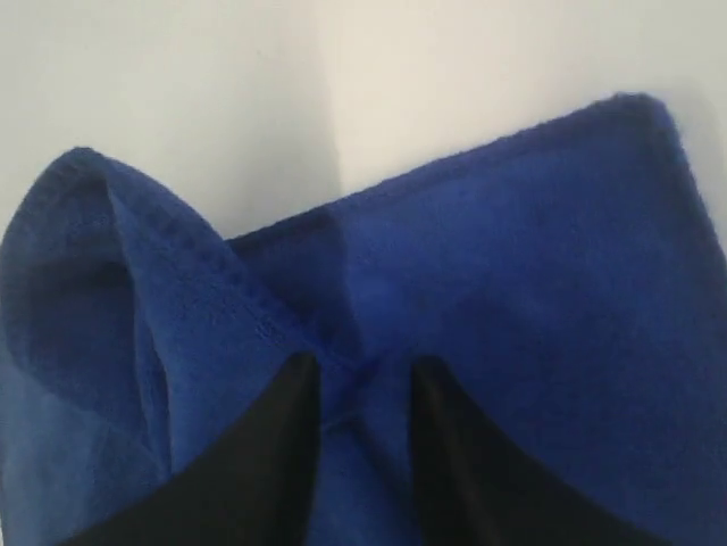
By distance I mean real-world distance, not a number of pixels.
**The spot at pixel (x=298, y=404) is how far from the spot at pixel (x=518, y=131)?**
73 millimetres

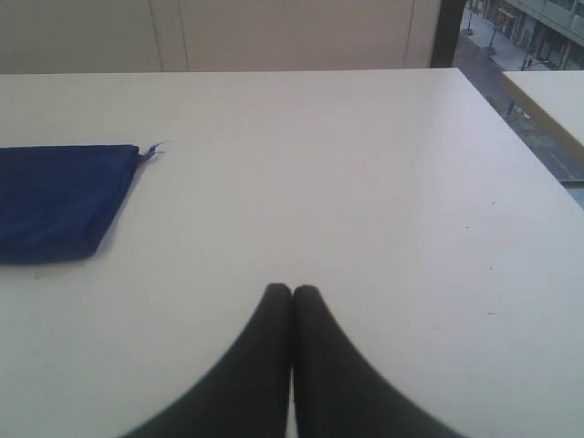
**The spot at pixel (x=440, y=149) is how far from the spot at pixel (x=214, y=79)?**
364 millimetres

